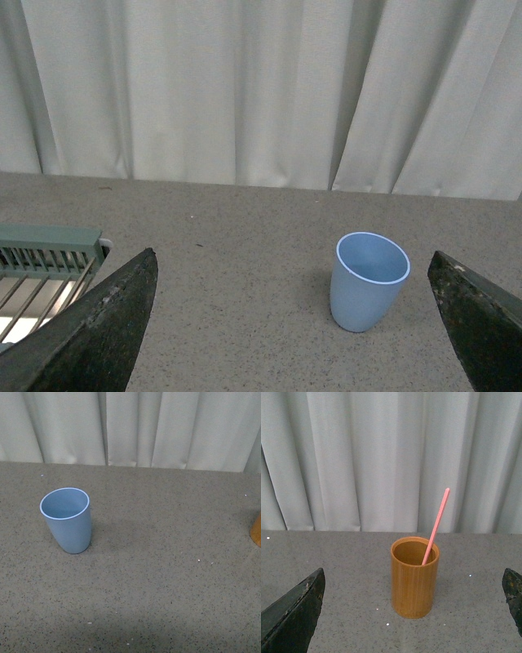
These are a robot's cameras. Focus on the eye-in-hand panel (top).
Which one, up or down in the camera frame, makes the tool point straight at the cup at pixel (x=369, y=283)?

down

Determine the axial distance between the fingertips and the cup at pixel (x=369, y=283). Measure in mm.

162 millimetres

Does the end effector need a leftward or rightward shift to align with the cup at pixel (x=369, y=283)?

right

